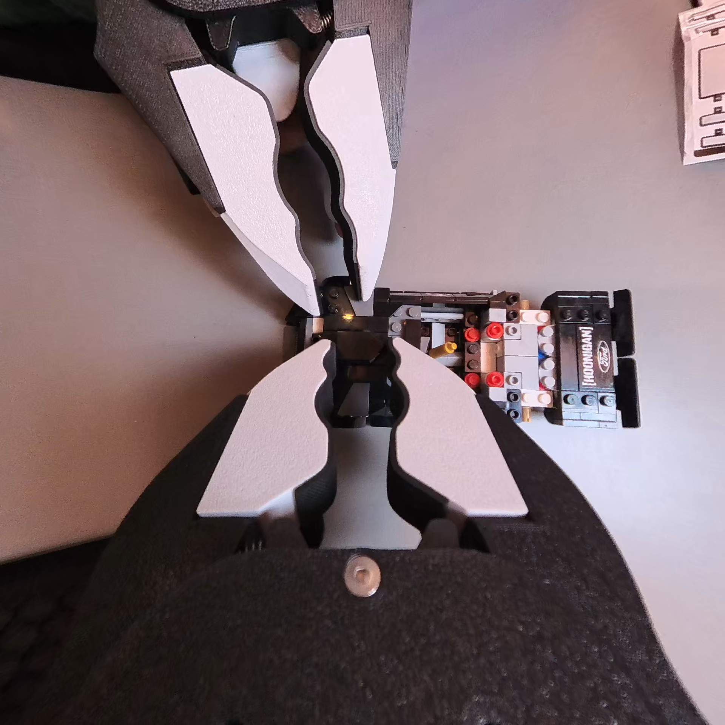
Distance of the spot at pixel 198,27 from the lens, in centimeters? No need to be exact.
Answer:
10 centimeters.
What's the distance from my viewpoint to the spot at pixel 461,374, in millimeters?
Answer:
Approximately 161 millimeters.
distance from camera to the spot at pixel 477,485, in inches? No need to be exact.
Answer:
About 3 inches from the camera.
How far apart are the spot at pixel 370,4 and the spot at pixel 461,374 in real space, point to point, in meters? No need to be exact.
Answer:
Approximately 0.15 meters.
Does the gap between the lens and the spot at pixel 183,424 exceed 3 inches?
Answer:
yes
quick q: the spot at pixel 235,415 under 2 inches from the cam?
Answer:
no
